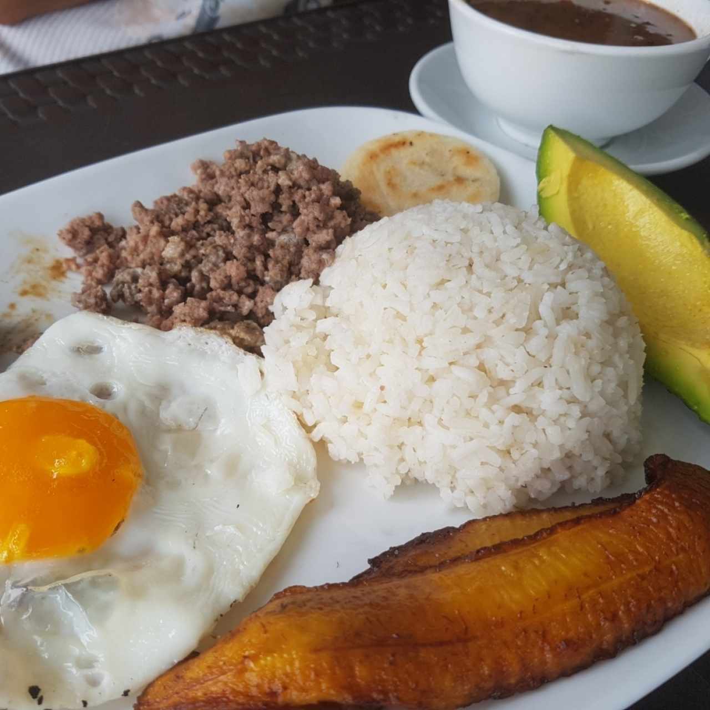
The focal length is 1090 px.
(1) What distance separates the ground beef located at 221,242 from the white rice located at 464,357, in cm?
Solution: 9.5 cm
(2) Estimate how far from the lens the surface at 558,335 is. (in cm)
Solution: 31.5 cm
(3) Could you figure out which of the grilled arepa and the white rice is farther away?
Solution: the grilled arepa
(4) distance camera the ground beef located at 221,242
(in cm)
Solution: 35.8 cm
(5) What's the z-distance of the surface at 20,539 from the camera, in cm?
Solution: 28.2 cm
